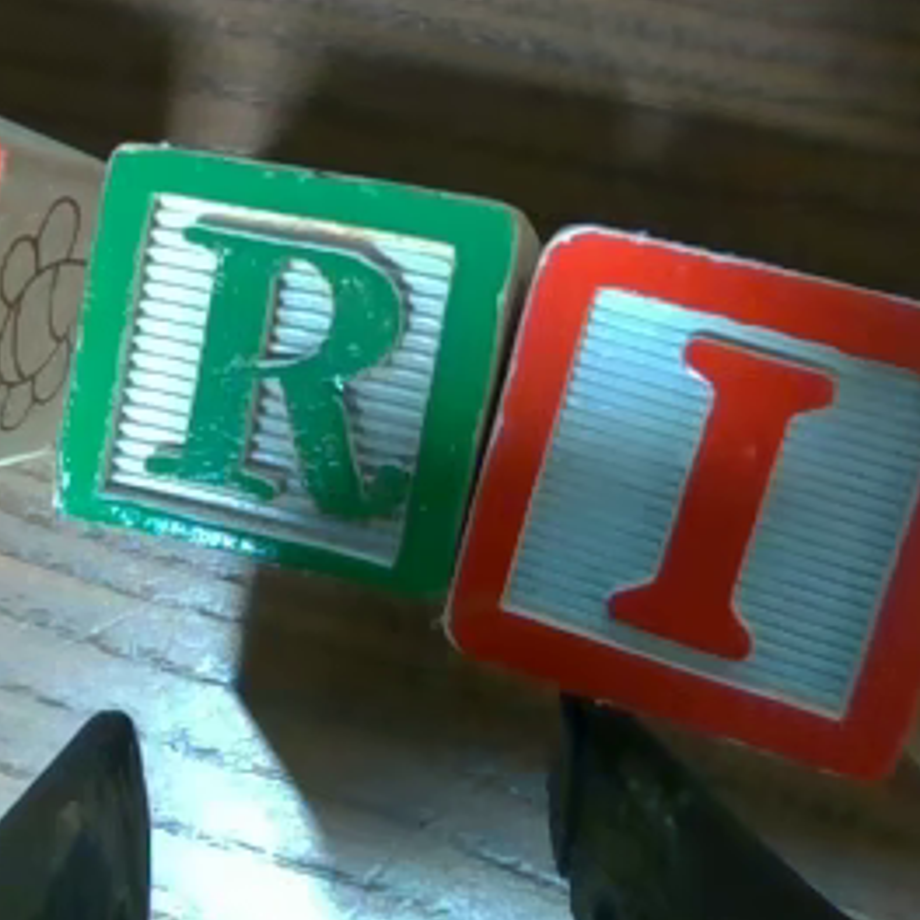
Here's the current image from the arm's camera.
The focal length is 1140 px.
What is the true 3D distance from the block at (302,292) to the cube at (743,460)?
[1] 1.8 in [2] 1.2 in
[2]
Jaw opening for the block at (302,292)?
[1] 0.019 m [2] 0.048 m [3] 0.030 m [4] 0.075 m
[3]
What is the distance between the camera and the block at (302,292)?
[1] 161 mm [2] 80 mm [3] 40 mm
[2]
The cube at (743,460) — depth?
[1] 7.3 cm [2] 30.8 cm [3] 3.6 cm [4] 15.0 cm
[1]
